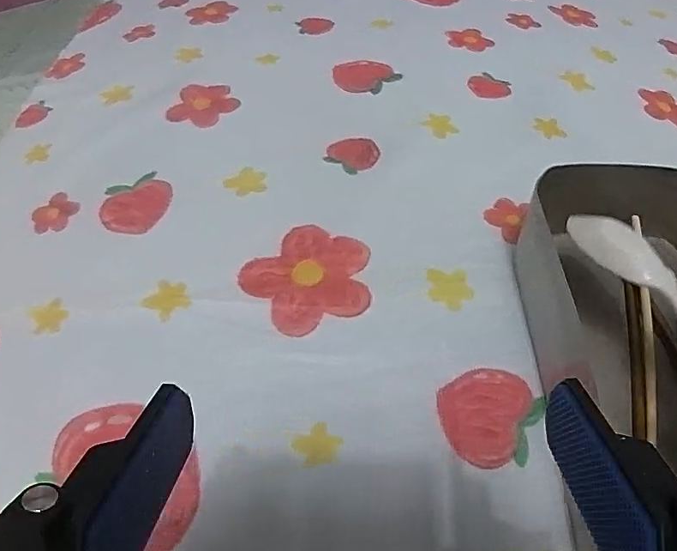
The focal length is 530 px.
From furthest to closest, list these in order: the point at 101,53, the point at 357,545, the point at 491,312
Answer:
the point at 101,53 → the point at 491,312 → the point at 357,545

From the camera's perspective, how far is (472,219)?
29.9cm

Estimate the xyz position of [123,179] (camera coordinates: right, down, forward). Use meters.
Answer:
(-0.144, -0.062, 0.328)

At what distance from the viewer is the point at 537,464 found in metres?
0.21

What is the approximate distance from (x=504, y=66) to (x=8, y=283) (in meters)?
0.41

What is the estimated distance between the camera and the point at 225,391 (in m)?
0.24

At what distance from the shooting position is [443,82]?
1.267 feet

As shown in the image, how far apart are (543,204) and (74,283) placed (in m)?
0.26

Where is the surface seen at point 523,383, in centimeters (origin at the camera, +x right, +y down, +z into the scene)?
(8.7, 5.2, 23.6)

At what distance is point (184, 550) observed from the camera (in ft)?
0.64

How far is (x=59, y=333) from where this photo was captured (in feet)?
0.85

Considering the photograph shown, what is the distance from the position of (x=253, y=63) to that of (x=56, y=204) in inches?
7.79

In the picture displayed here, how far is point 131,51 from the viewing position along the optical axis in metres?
0.44

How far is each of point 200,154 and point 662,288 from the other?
0.29 m

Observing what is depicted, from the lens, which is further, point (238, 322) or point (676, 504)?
point (238, 322)

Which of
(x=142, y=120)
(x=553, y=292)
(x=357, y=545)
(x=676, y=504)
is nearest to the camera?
(x=676, y=504)

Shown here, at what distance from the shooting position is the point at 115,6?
1.677 feet

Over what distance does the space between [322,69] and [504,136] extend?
0.16 meters

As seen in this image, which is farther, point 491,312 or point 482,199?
point 482,199

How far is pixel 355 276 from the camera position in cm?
27.6

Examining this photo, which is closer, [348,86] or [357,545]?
[357,545]

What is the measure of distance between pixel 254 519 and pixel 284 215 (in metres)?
0.17

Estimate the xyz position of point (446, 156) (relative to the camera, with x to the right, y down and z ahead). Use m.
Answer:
(0.070, -0.077, 0.331)
